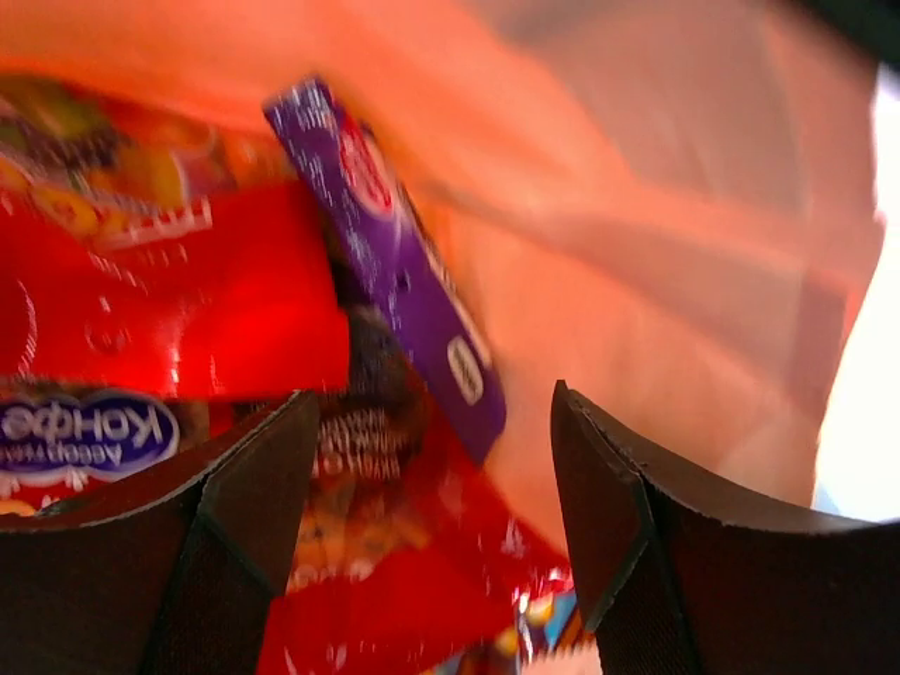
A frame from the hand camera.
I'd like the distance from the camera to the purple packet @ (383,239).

about 17.4 cm

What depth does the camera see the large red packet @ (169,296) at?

about 21.3 cm

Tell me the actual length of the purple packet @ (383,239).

about 13.3 cm

